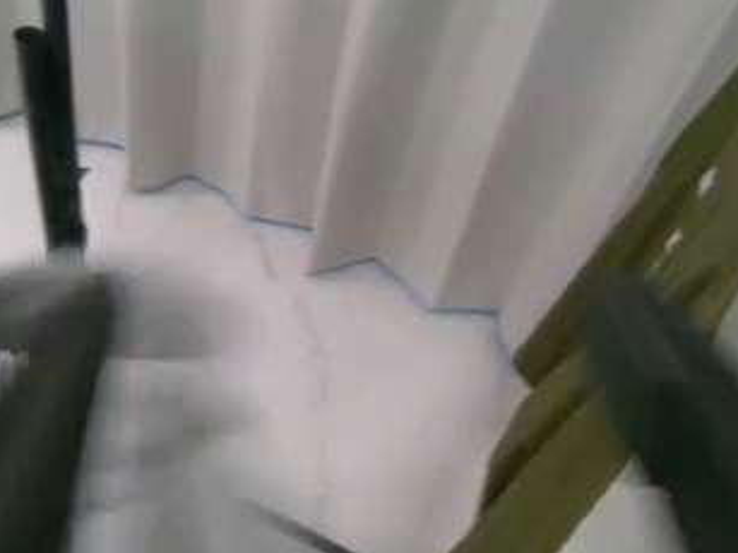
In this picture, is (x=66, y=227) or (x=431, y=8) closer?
(x=66, y=227)

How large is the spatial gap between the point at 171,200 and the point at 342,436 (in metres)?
0.605

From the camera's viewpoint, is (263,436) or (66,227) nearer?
(66,227)

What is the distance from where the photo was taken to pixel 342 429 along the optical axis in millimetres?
1280

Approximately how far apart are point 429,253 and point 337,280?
18.2 cm

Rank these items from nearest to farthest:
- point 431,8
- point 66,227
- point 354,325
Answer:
point 66,227 → point 431,8 → point 354,325

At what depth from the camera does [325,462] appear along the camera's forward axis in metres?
1.232

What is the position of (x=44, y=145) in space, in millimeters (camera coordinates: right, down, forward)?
(-287, -116, 668)

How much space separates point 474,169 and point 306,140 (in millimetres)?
319

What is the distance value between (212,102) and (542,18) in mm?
636

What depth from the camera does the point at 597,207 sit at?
4.068 ft

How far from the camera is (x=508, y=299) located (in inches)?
58.29

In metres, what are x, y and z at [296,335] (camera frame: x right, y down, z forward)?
(-0.132, 0.106, 1.387)

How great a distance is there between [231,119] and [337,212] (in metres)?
0.266

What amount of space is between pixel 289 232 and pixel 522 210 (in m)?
0.468

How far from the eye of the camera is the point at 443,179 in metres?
1.347

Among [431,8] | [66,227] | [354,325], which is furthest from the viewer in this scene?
[354,325]

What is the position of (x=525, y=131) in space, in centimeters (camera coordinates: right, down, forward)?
(23.2, -21.8, 121.2)

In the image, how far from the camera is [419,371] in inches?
54.97

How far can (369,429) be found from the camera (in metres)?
1.292

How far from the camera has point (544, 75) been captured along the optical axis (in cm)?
114.2

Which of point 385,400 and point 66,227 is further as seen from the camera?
point 385,400

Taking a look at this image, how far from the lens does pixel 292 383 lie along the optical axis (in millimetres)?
1319
